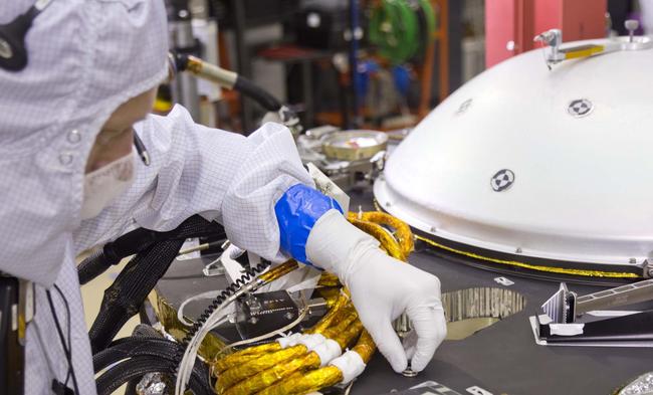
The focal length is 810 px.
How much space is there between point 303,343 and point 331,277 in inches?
9.7

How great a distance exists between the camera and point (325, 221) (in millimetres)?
1192

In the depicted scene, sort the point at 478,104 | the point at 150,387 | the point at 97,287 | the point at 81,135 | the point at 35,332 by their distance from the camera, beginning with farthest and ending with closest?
1. the point at 97,287
2. the point at 478,104
3. the point at 150,387
4. the point at 35,332
5. the point at 81,135

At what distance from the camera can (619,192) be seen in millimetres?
1315

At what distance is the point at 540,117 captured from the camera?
56.9 inches

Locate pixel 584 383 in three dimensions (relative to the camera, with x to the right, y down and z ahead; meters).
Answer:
(0.34, 0.25, 1.07)

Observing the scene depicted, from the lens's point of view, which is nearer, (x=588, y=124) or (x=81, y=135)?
(x=81, y=135)

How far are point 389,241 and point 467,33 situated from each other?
510 cm

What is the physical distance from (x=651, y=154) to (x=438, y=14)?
438 cm

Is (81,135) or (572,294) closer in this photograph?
(81,135)

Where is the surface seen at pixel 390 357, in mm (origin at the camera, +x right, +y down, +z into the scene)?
(88, 221, 1123)

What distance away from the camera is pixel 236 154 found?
1292mm

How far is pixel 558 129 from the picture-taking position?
4.62ft

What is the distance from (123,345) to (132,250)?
0.19 metres

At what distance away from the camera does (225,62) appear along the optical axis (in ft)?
16.5

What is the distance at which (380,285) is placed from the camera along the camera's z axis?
1.12m

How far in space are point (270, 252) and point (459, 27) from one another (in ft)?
15.1

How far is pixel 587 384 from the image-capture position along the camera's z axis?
107 cm

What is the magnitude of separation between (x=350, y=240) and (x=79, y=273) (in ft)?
1.85

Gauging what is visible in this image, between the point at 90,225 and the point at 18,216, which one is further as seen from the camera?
the point at 90,225

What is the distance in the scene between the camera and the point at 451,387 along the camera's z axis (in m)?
1.08

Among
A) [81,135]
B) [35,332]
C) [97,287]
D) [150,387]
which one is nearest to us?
[81,135]

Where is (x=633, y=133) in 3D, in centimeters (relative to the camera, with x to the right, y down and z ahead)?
(51, -11, 136)
